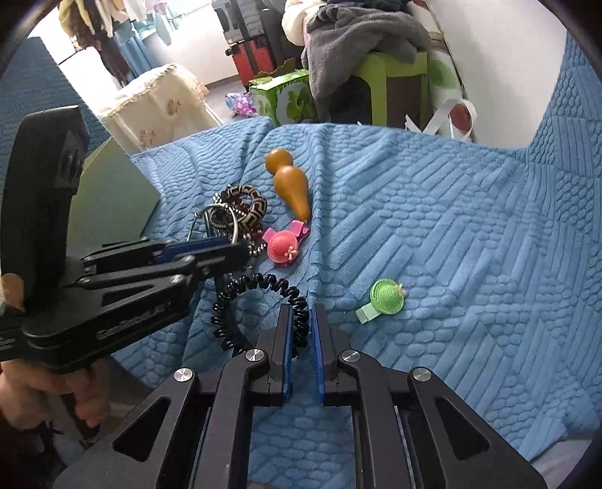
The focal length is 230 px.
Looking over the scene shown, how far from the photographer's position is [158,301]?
0.082m

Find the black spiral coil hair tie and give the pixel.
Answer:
(260, 297)

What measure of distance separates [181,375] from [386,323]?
0.123 meters

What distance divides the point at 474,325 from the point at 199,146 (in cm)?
38.9

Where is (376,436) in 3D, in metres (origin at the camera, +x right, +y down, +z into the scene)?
(0.019, 0.046, 0.041)

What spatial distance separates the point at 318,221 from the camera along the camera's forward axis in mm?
178

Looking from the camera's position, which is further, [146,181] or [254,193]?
[146,181]

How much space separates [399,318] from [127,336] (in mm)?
151

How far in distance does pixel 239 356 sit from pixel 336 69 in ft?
1.830

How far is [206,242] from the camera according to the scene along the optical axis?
6.01 inches

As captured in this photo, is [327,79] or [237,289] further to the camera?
[327,79]

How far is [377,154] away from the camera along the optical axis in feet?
0.677

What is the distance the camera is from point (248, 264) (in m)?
0.176

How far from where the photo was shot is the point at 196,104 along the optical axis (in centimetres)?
58.9

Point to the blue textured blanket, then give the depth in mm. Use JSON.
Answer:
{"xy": [452, 226], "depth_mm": 163}

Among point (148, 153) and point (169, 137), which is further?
point (169, 137)

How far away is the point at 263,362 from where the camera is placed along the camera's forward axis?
0.247 feet

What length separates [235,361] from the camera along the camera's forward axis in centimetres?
7.4

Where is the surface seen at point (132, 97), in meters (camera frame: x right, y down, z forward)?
(-0.431, -0.400, 0.380)
